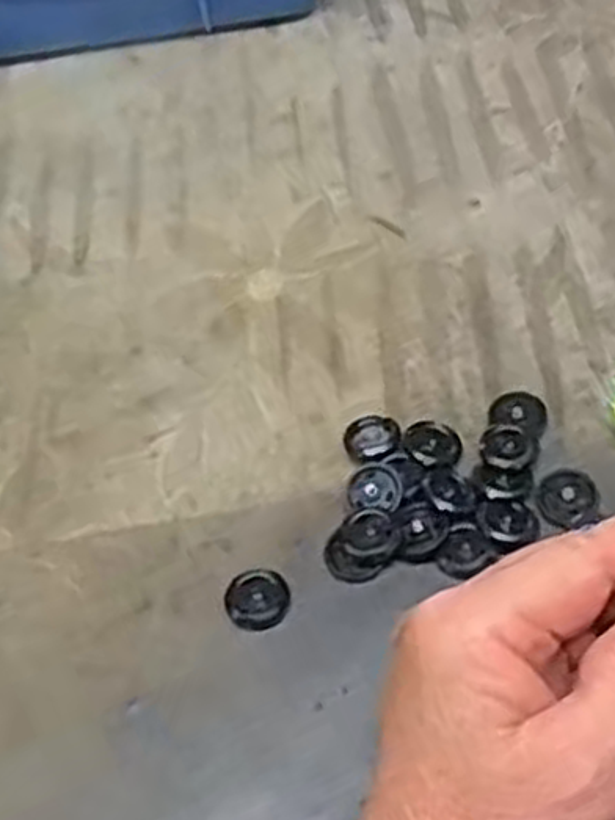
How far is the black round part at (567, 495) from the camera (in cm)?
36.4
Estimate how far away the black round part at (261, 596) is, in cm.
34.8
